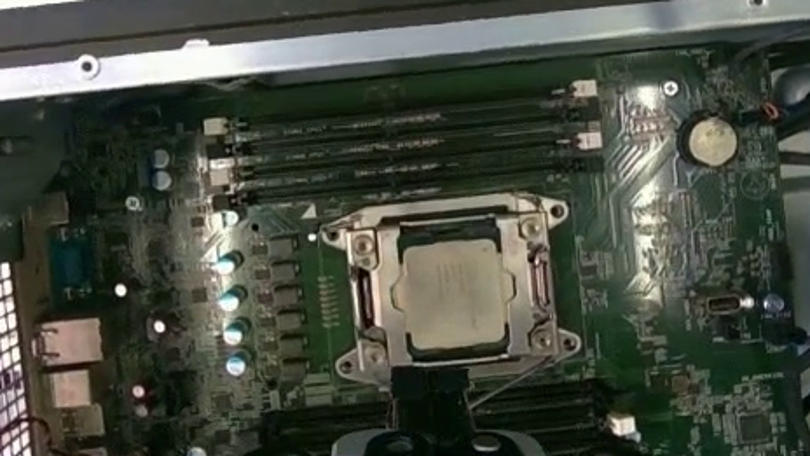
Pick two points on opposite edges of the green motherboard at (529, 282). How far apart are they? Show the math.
Actual span ≈ 30.4 cm
Endpoints: (52, 296), (790, 275)
Span in pixels = √((790 − 52)² + (296 − 275)²) = 738 px
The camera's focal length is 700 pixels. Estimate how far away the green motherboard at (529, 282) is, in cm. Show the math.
Distance = focal length × actual span / span in pixels = 700 × 30.4 / 738 = 28.8 cm
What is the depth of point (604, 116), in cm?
29.0
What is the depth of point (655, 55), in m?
0.290
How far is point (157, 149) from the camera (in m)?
0.289
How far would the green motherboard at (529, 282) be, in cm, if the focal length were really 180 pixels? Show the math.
Distance = focal length × actual span / span in pixels = 180 × 30.4 / 738 = 7.4 cm
